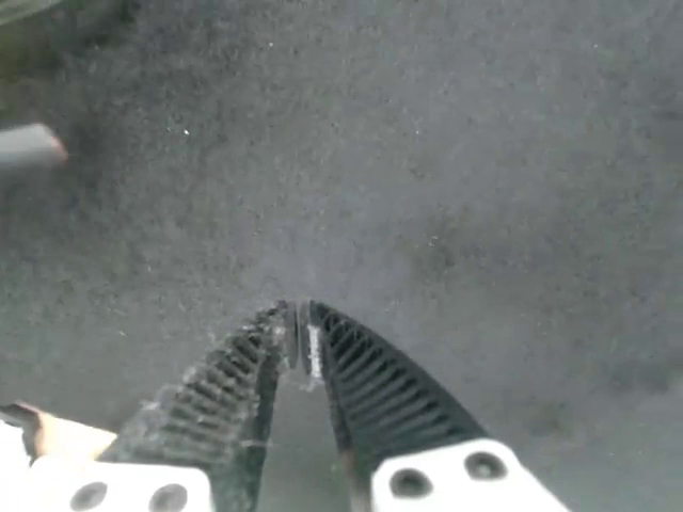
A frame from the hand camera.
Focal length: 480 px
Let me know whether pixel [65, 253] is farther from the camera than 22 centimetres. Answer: No.
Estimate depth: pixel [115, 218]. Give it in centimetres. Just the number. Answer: 17.0
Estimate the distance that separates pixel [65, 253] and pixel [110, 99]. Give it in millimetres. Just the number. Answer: 58
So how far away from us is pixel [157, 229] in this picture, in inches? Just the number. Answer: 6.8
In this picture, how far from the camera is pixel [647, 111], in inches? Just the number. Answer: 6.7
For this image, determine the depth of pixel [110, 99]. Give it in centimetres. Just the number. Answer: 15.5
